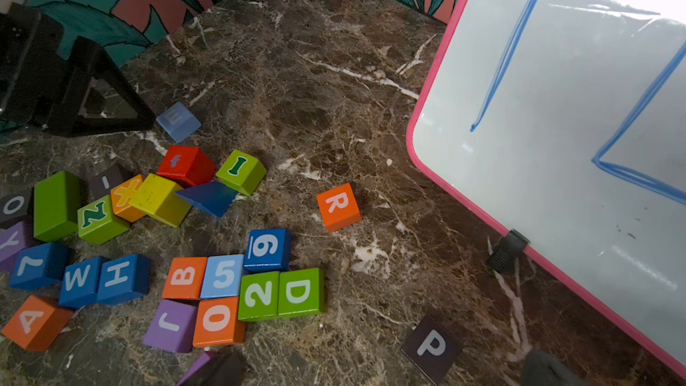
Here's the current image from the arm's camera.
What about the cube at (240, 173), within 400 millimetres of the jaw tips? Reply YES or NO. YES
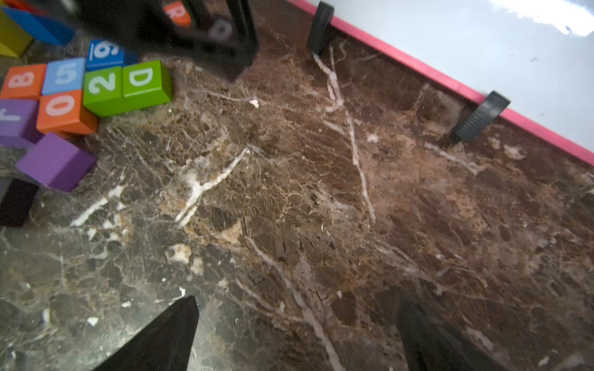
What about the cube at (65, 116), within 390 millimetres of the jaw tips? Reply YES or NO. YES
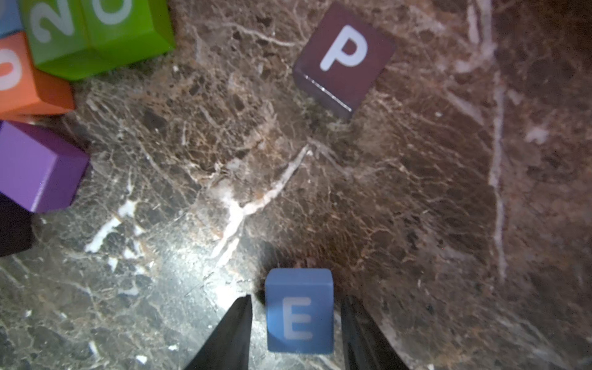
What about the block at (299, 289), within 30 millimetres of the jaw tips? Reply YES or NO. YES
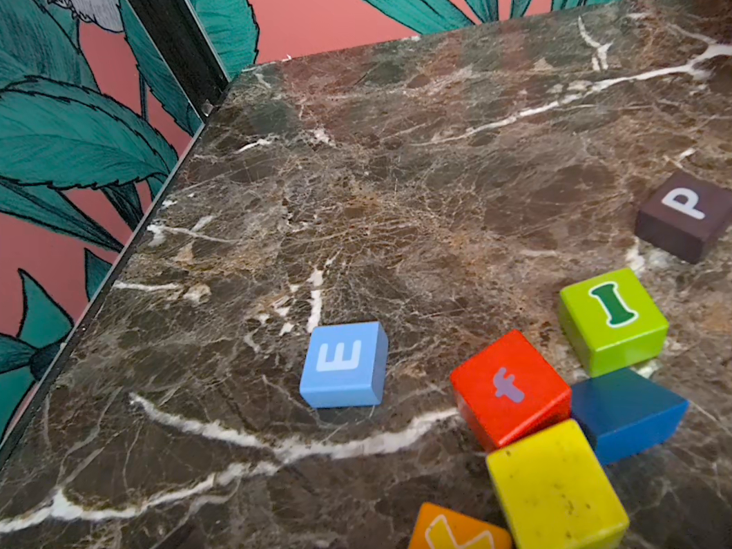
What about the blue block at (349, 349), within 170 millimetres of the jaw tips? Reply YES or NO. YES
